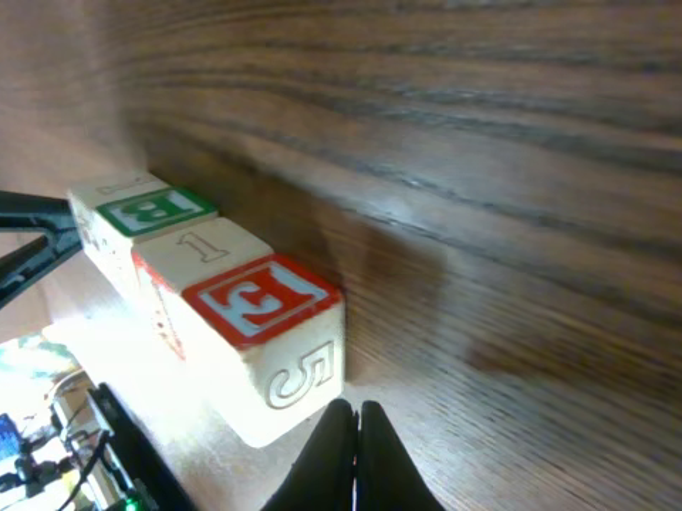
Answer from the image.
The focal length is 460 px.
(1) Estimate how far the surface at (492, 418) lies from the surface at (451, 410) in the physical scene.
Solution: 1.1 cm.
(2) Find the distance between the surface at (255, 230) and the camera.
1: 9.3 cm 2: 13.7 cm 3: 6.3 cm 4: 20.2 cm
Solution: 2: 13.7 cm
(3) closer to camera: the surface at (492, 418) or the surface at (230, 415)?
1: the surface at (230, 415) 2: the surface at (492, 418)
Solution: 2: the surface at (492, 418)
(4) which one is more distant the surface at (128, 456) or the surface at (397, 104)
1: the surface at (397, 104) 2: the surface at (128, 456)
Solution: 2: the surface at (128, 456)
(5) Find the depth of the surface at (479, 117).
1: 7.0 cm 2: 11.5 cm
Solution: 1: 7.0 cm
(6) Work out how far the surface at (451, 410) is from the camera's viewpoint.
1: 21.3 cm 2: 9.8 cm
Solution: 2: 9.8 cm
